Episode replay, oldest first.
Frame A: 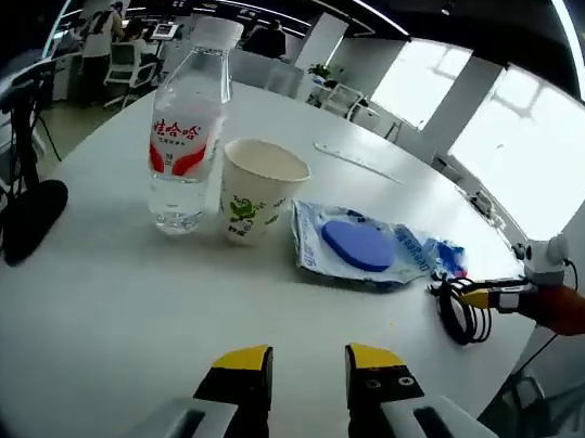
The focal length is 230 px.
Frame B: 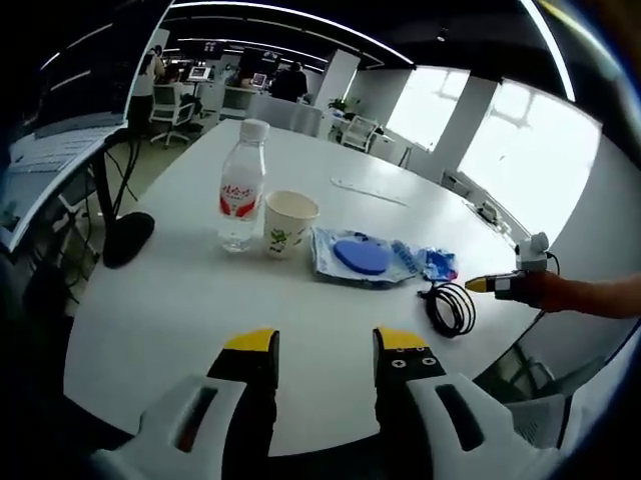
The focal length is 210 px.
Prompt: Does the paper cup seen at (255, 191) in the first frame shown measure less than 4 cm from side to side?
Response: No

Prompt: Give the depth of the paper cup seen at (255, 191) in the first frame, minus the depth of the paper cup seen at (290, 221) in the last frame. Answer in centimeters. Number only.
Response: -9.3

